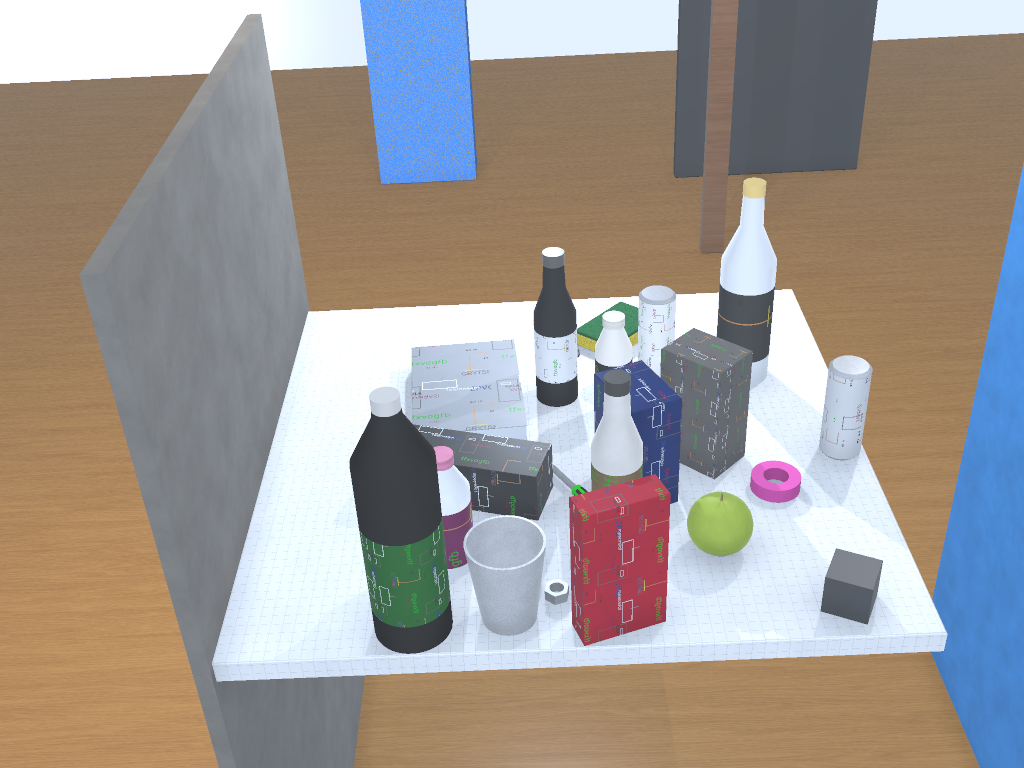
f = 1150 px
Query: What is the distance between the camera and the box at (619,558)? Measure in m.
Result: about 1.20 m
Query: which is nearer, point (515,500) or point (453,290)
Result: point (515,500)
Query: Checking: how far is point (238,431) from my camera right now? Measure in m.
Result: about 1.42 m
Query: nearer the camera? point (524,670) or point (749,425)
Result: point (749,425)
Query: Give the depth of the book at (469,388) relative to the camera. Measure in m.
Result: about 1.63 m
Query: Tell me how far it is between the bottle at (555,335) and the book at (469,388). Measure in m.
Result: about 0.15 m
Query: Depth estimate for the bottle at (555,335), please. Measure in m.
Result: about 1.58 m
